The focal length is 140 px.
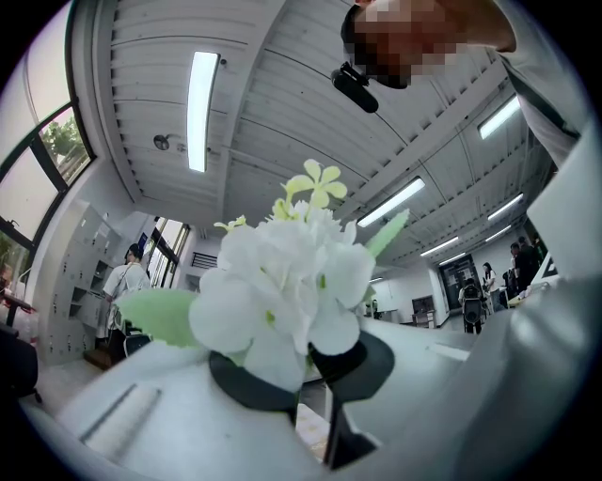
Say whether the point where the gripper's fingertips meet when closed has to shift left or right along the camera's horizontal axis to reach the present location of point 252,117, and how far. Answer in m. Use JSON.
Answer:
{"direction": "left", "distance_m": 0.486}

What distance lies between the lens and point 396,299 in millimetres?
4577

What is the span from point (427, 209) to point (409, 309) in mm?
3854

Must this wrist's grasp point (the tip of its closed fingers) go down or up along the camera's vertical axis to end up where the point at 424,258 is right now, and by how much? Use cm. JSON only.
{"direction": "down", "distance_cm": 68.2}

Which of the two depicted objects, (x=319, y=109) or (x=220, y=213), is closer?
(x=319, y=109)

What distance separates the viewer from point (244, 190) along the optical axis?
6.850ft

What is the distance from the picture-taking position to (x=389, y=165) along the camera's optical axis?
1.605 metres

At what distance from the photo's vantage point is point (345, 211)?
2.320 meters

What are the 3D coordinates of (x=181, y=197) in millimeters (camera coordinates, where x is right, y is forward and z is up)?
(-2124, 2106, 748)

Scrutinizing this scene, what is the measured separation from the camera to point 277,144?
1473mm

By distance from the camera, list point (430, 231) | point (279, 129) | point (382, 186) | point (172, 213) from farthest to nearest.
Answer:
1. point (430, 231)
2. point (172, 213)
3. point (382, 186)
4. point (279, 129)

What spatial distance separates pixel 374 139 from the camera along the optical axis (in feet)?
4.469

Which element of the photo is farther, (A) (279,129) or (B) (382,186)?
(B) (382,186)

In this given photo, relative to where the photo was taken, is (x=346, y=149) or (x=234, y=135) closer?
(x=234, y=135)

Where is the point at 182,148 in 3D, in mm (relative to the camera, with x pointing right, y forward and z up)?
(-1481, 1349, 1160)

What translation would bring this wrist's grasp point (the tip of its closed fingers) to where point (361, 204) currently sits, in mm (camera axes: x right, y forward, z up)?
(952, 1924, 582)

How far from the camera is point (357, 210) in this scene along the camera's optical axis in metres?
2.515

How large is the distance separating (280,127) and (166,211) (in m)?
2.583

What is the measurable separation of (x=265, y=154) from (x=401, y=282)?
19.634 feet

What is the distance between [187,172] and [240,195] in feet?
2.935

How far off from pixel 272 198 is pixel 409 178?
7.343 ft

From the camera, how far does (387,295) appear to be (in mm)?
4928

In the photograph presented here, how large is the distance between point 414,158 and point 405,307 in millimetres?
5202

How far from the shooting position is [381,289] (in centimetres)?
519.2

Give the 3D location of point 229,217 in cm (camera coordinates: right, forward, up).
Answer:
(-137.0, 268.2, 43.1)

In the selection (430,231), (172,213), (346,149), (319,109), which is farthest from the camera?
(430,231)

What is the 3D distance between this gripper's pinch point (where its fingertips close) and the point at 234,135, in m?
1.806
